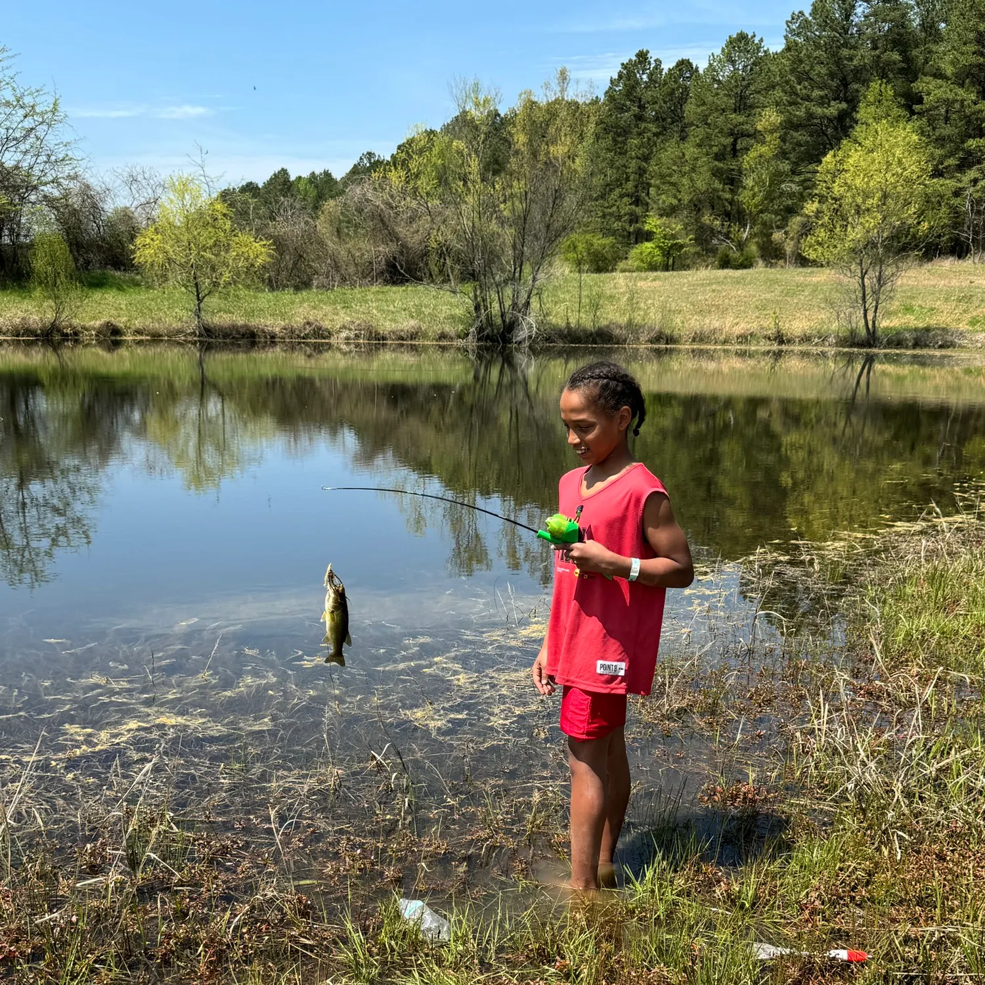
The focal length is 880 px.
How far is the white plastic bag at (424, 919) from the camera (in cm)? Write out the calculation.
Edges: (399, 900), (450, 939)
Actual span ≈ 22.4 cm
Span in the image = √((450 − 399)² + (939 − 900)²) = 64 px
Distance = focal length × actual span / span in the image = 880 × 22.4 / 64 = 308.0 cm
